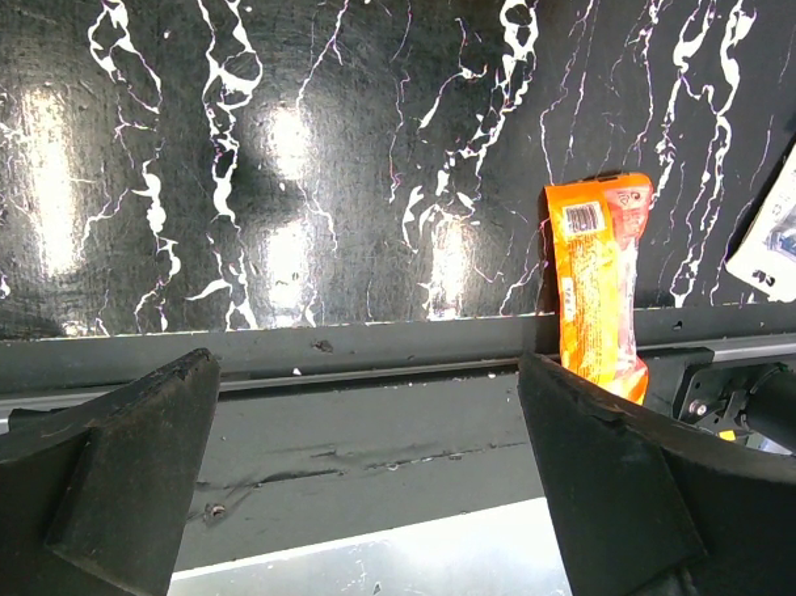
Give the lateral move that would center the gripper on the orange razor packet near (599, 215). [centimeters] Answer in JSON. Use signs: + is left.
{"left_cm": -14.2}

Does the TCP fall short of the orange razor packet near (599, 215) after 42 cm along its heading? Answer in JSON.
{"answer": false}

